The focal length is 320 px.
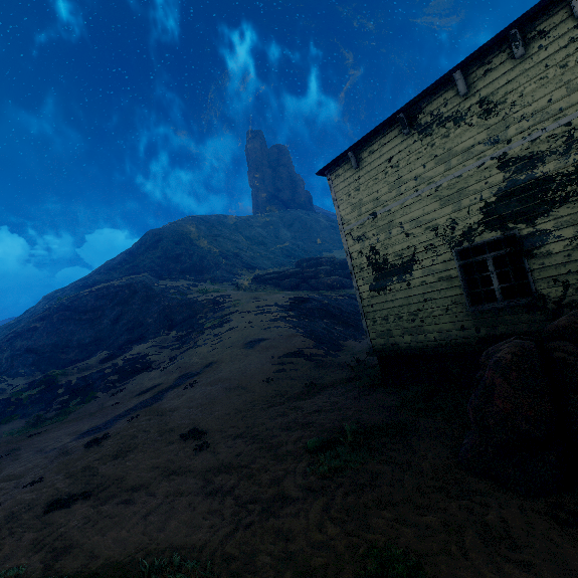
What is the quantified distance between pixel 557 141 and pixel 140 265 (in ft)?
149

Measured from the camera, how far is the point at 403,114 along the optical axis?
8.16 meters

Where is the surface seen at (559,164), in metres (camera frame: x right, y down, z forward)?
(5.09, -2.34, 5.96)

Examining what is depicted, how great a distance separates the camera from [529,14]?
588 centimetres

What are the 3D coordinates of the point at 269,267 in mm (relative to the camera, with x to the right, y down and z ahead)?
(-2862, -3202, 49510)

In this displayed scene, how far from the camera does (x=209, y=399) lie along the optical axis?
1194 centimetres

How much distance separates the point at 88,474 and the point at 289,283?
91.5 ft

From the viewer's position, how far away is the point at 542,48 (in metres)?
5.97

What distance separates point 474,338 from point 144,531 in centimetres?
757

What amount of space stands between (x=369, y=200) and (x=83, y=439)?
12241mm

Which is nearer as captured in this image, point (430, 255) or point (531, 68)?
point (531, 68)

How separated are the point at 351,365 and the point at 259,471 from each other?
8772 millimetres

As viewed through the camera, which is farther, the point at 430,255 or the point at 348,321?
the point at 348,321

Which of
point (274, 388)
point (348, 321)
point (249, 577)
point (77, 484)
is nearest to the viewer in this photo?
point (249, 577)

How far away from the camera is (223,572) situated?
143 inches

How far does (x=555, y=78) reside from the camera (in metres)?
5.87

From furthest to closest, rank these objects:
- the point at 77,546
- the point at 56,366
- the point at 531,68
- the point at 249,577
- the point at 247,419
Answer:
the point at 56,366, the point at 247,419, the point at 531,68, the point at 77,546, the point at 249,577

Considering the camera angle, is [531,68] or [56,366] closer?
[531,68]

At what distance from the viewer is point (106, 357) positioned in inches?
977

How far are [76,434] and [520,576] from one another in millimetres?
13913

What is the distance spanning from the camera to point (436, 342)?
8335mm

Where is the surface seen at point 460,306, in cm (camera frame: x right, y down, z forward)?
(419, 42, 773)

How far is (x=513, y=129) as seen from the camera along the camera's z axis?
6473 mm
